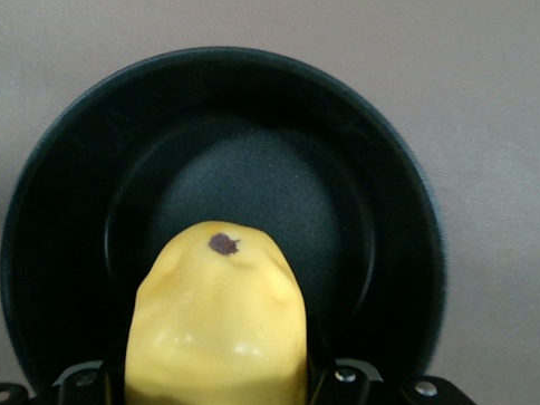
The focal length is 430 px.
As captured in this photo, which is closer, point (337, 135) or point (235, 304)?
point (235, 304)

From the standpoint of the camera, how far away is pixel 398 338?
192mm

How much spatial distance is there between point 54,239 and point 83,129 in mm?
57

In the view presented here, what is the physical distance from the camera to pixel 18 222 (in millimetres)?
167

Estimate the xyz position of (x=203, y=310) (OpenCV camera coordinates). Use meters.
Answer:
(-0.017, 0.027, 0.108)

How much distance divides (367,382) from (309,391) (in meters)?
0.019

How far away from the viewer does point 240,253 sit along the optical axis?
0.118 meters

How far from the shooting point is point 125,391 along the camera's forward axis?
121 millimetres

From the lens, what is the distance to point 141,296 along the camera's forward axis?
12.0 cm

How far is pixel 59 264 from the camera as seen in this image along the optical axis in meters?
0.203

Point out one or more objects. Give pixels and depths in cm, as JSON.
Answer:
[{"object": "potato", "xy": [215, 339], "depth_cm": 10.6}]

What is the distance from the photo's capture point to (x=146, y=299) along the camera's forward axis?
117 mm

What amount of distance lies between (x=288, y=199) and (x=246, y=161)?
3.2 centimetres

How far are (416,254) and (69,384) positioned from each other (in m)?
0.133

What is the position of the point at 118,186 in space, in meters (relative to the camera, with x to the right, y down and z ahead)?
(-0.086, -0.009, 0.242)

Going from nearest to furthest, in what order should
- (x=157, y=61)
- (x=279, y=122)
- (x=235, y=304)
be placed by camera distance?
(x=235, y=304) → (x=157, y=61) → (x=279, y=122)

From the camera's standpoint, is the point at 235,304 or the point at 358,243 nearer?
the point at 235,304

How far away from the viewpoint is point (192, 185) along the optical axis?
9.67 inches
